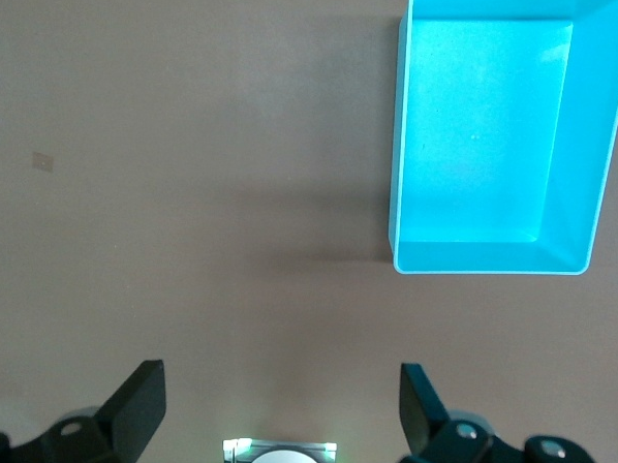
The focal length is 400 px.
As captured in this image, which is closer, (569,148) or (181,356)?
(569,148)

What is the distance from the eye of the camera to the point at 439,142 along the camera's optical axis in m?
0.543

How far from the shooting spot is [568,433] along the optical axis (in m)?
0.668

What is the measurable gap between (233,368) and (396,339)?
10.48 inches

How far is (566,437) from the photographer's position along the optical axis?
669 millimetres

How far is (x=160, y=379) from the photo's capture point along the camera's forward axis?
14.7cm

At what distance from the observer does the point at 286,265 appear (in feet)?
1.961

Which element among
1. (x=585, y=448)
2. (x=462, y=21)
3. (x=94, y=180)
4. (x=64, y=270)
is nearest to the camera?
(x=462, y=21)

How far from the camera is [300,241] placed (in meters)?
0.587

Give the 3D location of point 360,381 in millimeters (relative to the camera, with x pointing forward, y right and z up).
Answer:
(650, 83, -245)

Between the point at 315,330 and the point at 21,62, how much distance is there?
555mm

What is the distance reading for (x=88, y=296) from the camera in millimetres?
621

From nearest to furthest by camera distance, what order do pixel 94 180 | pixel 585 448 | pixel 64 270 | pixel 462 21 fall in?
pixel 462 21 < pixel 94 180 < pixel 64 270 < pixel 585 448

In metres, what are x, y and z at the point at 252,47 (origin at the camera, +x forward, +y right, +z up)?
(0.517, -0.073, 0.240)

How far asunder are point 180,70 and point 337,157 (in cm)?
23.9

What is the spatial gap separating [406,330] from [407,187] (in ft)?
0.736

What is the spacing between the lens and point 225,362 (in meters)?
0.647

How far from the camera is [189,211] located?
1.901 ft

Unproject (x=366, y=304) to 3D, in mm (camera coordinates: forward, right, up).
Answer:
(612, 88, -111)

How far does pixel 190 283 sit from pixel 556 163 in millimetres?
548

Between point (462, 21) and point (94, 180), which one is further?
point (94, 180)

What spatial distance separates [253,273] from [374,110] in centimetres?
29.1

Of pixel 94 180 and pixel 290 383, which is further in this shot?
pixel 290 383
